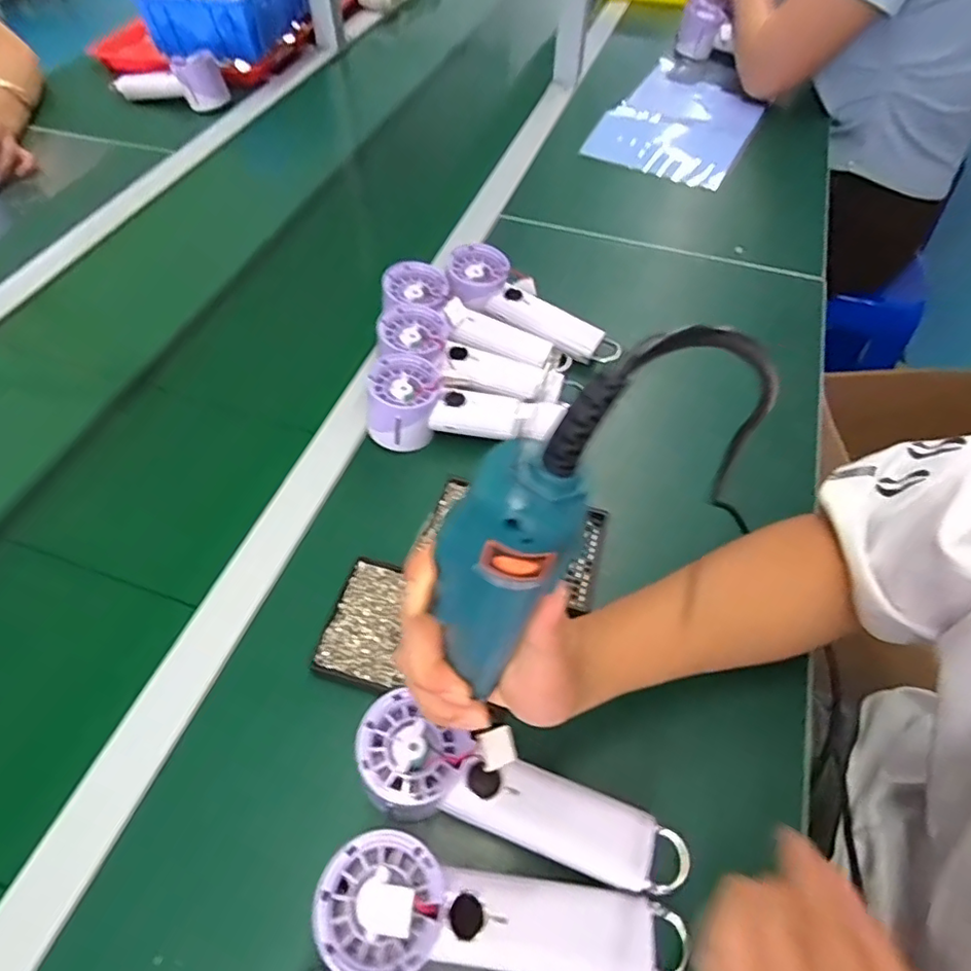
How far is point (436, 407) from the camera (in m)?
0.506
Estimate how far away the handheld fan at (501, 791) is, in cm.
34.1
